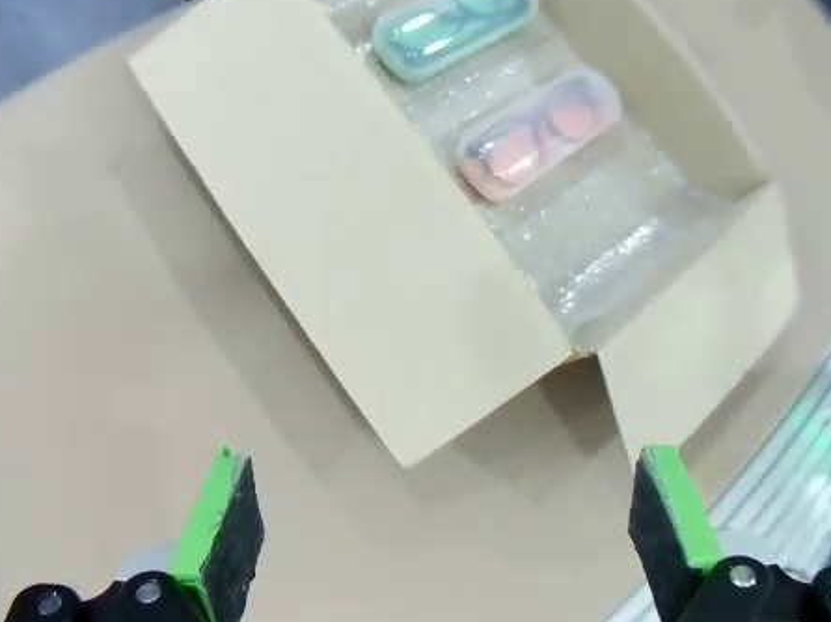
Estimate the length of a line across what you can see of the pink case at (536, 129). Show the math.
Real size: about 6.2 cm
Edge pixels: (516, 100), (560, 163)
Size in pixels = sqrt((560 - 516)^2 + (163 - 100)^2) = 77 px
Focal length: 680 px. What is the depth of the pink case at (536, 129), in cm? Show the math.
Depth = focal length * real size / size in pixels = 680 * 6.2 / 77 = 54.8 cm
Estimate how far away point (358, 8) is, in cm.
53.1
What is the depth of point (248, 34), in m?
0.428
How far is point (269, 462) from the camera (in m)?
0.440
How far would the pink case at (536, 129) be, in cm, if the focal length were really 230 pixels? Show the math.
Depth = focal length * real size / size in pixels = 230 * 6.2 / 77 = 18.5 cm
